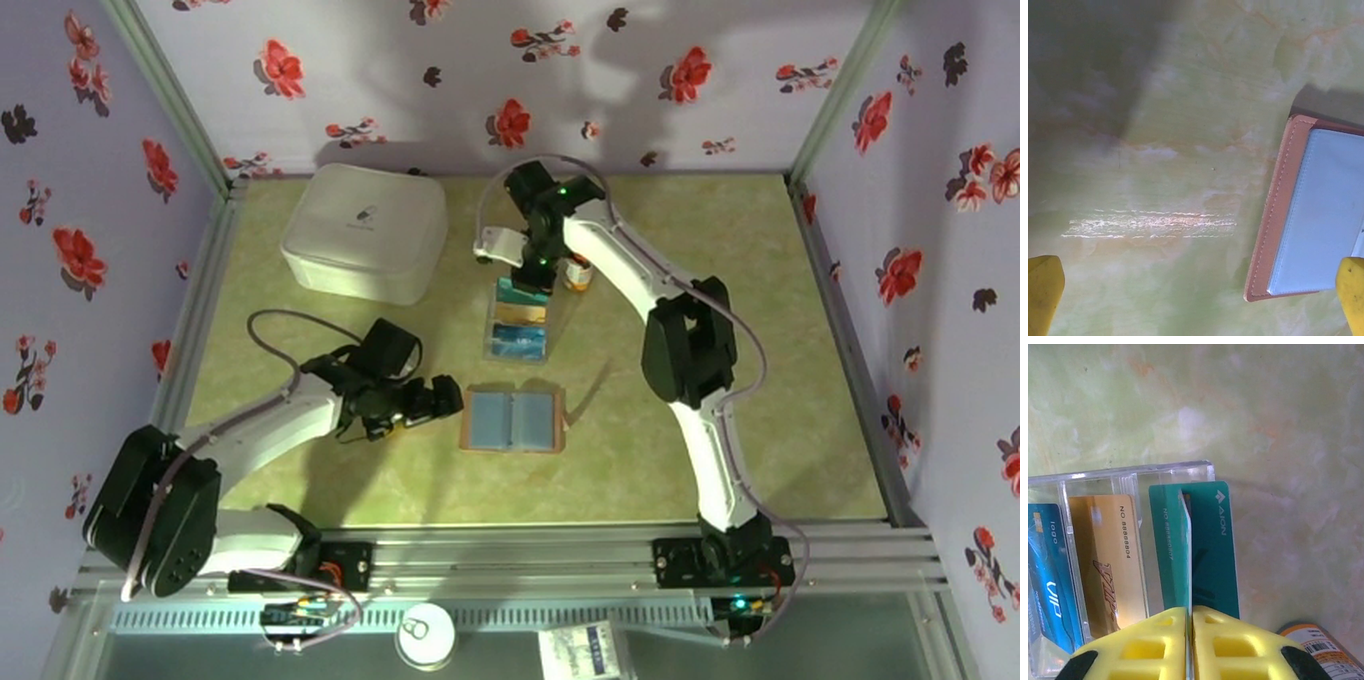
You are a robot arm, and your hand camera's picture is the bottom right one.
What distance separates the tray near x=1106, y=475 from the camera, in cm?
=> 12.2 centimetres
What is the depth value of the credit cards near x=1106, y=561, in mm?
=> 137 millimetres
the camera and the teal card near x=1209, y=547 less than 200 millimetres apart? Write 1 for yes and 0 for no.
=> 1
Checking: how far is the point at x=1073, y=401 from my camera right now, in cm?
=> 16.2 centimetres
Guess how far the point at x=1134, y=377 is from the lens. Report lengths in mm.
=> 166 millimetres
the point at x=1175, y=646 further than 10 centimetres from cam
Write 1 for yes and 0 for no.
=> 0
